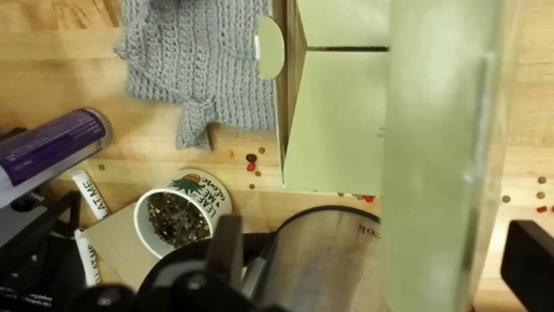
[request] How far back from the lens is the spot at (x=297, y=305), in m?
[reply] 0.347 m
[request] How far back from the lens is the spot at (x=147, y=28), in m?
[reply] 0.403 m
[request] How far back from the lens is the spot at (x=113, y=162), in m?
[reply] 0.509 m
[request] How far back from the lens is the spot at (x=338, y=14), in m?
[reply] 0.226 m
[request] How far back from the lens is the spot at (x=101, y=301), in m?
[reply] 0.101 m
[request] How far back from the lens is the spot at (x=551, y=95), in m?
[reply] 0.358 m
